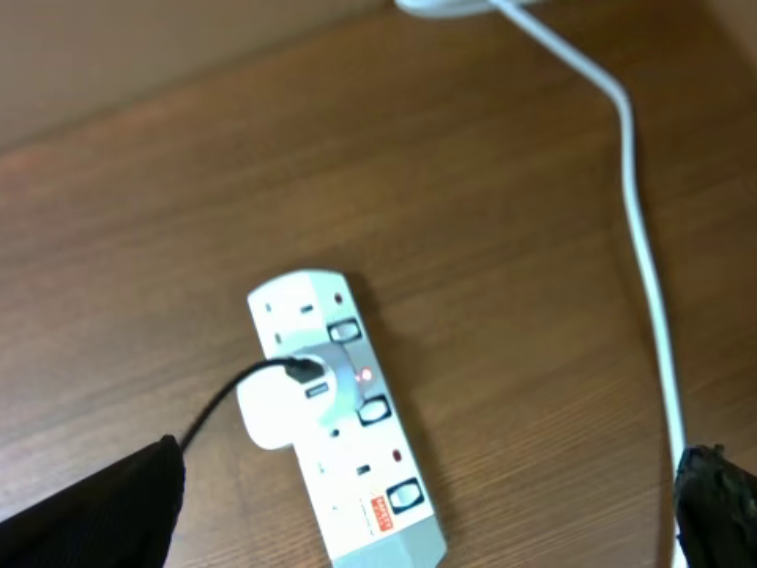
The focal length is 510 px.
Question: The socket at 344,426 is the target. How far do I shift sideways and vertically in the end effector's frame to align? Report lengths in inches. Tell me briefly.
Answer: Go 2.1in to the left and 5.5in down.

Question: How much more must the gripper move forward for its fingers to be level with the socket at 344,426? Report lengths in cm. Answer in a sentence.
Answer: Ignoring sideways offset, the socket at 344,426 is ahead of the fingertips along the gripper's pointing direction by 17.6cm.

